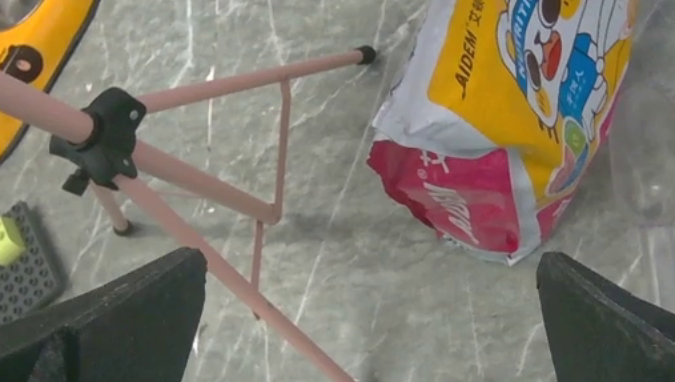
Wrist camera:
Prompt: Estimate the true distance between the tripod at (101, 133) and the bag at (507, 67). No need to be exact.
Response: That's roughly 10in.

Prompt: Estimate the true distance between the spot at pixel (446, 65) and the spot at pixel (362, 333). No need to be exact.
Response: That's roughly 13in.

Prompt: Estimate the true distance between the spot at pixel (203, 377) and the spot at pixel (340, 56). No need to be exact.
Response: That's roughly 14in.

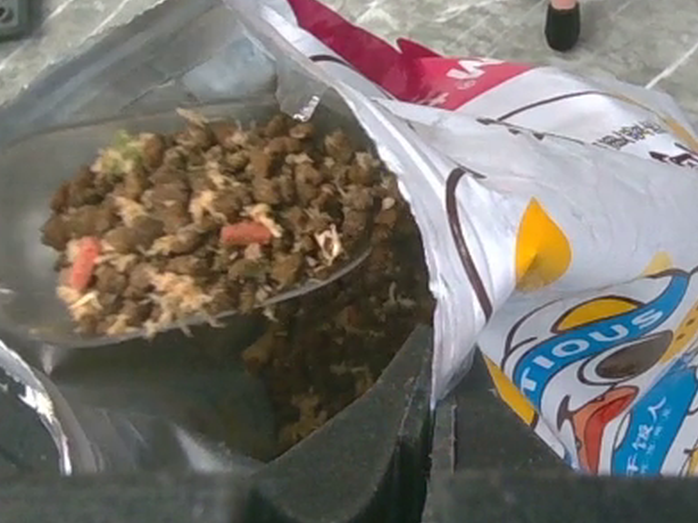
Prompt: Estimate the true distance between the spot at pixel (686, 31) and the spot at pixel (272, 281). No need to be exact.
Response: That's roughly 13in.

Prompt: Estimate the true distance between the spot at pixel (116, 323) and the spot at pixel (86, 106). No need to be exact.
Response: That's roughly 2in.

